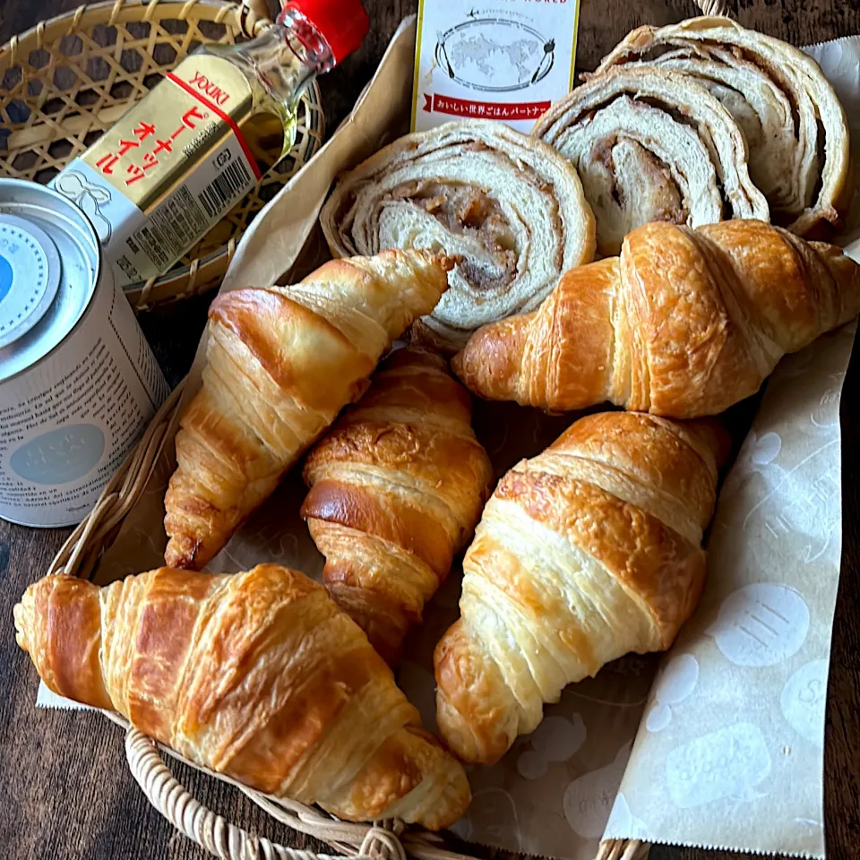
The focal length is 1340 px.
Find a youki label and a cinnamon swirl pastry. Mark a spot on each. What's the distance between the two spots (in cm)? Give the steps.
Youki label: at (159, 172), depth ≈ 45.8 cm
Cinnamon swirl pastry: at (468, 219), depth ≈ 45.8 cm
Offset in the image plane ≈ 10.6 cm
Depth offset = 45.8 - 45.8 = 0.0 cm
Total distance = √(offset in the image plane² + depth offset²) = √(10.6² + 0.0²) = 10.6 cm
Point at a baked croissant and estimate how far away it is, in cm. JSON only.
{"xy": [247, 686], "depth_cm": 35.9}
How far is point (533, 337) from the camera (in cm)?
40.7
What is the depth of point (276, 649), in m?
0.36
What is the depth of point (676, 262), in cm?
38.4
